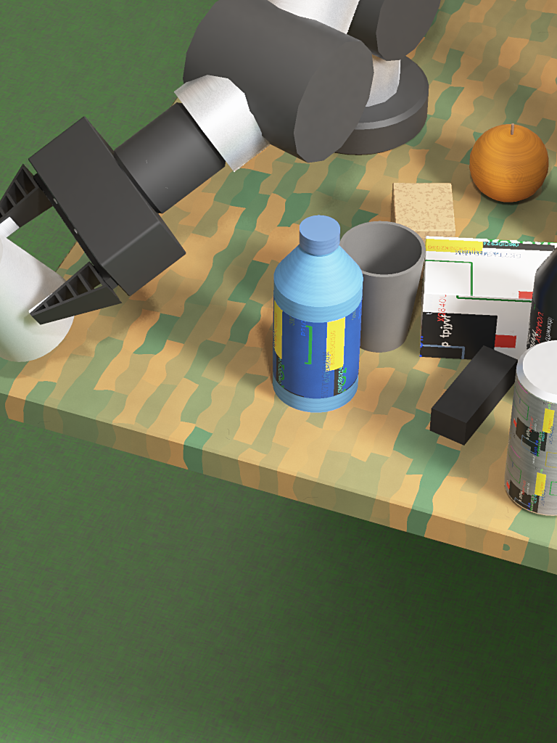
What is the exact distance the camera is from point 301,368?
1.752 m

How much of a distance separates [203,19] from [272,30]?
2.21 inches

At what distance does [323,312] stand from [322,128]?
0.447ft

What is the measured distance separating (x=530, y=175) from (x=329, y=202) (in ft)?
0.564

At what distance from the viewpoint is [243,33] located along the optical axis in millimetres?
1697

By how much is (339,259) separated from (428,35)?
1.662 ft

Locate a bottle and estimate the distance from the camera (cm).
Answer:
[317, 321], 171.6 cm

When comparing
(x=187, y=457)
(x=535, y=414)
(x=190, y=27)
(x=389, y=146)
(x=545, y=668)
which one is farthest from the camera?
(x=190, y=27)

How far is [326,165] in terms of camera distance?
78.96 inches

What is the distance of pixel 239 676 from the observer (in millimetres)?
2601

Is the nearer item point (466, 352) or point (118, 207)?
point (118, 207)

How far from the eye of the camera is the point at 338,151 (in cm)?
201.1

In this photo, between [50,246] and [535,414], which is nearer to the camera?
[535,414]

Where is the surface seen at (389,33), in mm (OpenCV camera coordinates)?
(93, -282, 1933)

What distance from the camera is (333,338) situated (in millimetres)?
1731

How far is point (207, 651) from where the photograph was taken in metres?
2.627

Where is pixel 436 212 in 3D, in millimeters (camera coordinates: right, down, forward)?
(128, -129, 1875)

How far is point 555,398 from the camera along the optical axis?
1621 mm
